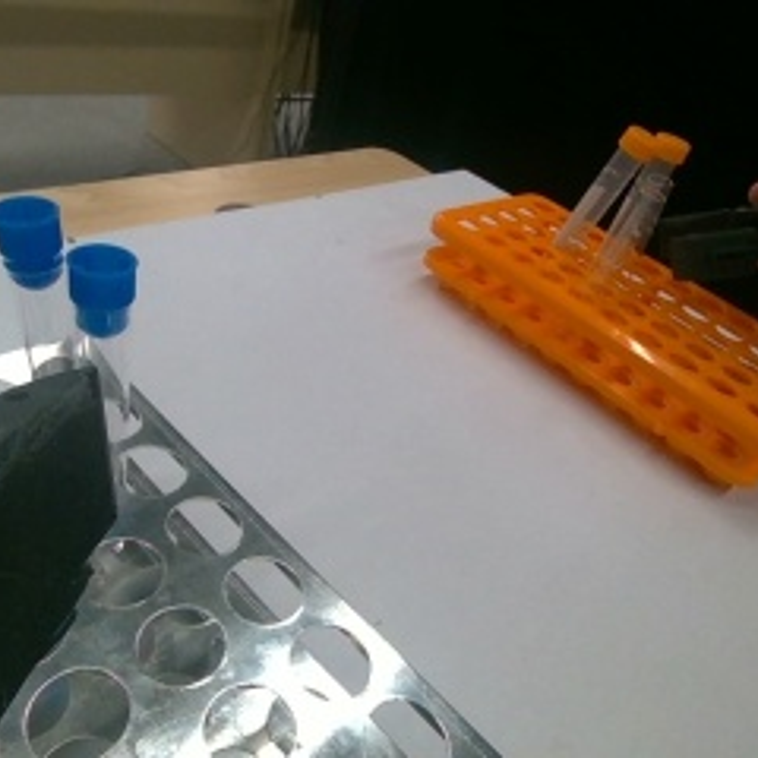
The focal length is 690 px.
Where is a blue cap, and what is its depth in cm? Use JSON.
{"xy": [102, 263], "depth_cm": 16.7}
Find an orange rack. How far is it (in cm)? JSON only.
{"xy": [702, 374], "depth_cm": 35.9}
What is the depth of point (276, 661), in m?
0.15
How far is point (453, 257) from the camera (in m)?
0.46
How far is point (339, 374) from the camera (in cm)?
36.2
